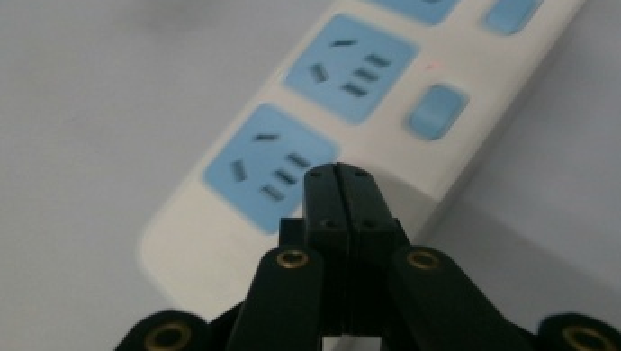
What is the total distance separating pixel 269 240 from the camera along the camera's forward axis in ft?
0.37

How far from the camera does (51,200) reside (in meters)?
0.17

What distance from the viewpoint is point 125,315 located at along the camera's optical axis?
14.5 centimetres

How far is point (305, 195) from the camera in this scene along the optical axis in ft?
0.28

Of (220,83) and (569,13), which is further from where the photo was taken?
(220,83)

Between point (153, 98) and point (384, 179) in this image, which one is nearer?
point (384, 179)

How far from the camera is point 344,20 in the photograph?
5.31 inches

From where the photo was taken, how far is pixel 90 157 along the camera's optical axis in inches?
7.01

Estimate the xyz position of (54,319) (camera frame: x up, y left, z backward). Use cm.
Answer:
(-5.8, 10.2, -15.2)

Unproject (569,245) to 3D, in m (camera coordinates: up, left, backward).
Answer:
(-0.021, -0.078, -0.121)

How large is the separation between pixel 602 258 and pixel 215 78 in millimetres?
157

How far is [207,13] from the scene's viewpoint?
19.3cm

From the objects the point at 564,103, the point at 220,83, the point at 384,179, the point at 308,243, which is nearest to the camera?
the point at 308,243

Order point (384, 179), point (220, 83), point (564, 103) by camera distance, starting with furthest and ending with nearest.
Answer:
point (220, 83) → point (564, 103) → point (384, 179)

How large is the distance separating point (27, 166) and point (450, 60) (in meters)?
0.20

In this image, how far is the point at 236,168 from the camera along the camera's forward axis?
0.12 metres

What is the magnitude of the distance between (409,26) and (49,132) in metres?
0.18

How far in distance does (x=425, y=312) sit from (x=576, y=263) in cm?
8.7

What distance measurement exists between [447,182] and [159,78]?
0.14 m

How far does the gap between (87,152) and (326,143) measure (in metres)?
0.13

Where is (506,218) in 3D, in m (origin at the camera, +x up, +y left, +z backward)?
(-0.014, -0.063, -0.128)

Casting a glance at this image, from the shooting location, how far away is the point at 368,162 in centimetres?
11.4

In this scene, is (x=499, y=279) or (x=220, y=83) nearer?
(x=499, y=279)
